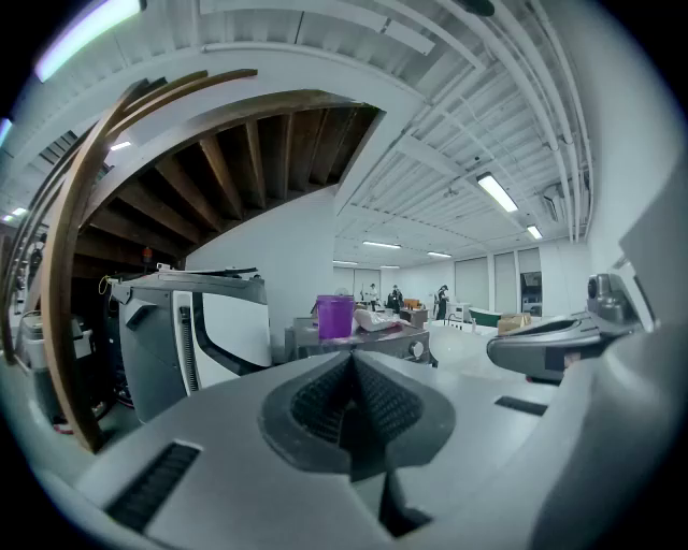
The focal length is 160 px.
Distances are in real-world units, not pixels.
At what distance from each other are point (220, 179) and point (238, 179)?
0.253 meters

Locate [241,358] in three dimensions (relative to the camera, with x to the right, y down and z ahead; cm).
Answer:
(-41.7, 33.7, 53.2)

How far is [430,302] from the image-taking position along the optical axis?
5229mm

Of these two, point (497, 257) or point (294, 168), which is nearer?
point (294, 168)

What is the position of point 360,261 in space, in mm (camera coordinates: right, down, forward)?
(430, -368, 5056)

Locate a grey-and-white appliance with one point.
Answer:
[198, 333]

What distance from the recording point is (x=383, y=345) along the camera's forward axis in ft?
1.932

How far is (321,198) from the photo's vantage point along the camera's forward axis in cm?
203.6

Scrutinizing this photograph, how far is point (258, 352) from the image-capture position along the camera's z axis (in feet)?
1.972

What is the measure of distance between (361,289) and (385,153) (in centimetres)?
446.9

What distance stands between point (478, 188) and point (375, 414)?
2.727 m

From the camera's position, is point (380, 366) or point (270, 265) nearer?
point (380, 366)

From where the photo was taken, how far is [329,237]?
2.118m

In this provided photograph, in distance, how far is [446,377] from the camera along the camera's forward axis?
2.48 inches

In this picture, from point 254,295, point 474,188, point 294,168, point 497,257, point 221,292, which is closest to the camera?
point 221,292

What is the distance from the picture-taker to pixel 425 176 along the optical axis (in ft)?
6.346

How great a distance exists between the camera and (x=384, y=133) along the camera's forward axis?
113.2 centimetres

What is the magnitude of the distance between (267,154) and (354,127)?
841 millimetres

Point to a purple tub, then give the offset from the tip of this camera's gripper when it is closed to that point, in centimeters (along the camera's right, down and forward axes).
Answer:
[335,317], offset (-5.1, 11.9, 50.8)
